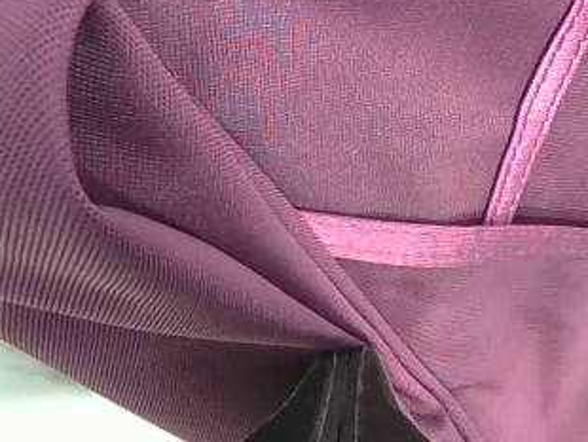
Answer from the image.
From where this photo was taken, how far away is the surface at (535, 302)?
0.171 m
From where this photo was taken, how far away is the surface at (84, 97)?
0.099 m
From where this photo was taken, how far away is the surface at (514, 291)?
0.164 m
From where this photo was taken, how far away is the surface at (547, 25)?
0.126 m
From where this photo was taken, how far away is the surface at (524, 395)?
0.190 m
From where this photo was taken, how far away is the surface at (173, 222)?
0.112 m
